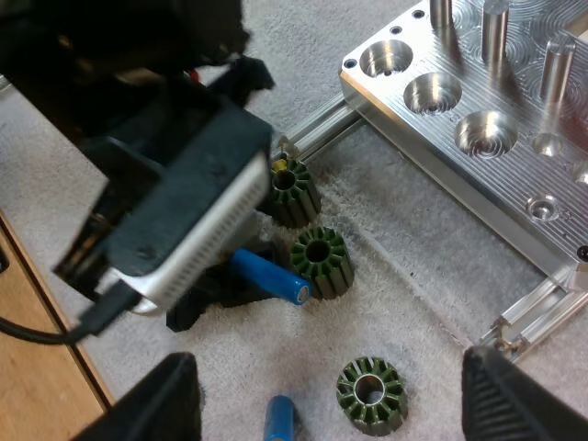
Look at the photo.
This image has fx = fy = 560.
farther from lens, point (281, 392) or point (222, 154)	point (281, 392)
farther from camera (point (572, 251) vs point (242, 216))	point (572, 251)
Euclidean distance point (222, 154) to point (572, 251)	8.5 in
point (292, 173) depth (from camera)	16.7 in
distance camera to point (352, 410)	13.1 in
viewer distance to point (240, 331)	16.4 in
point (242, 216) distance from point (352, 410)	6.0 in
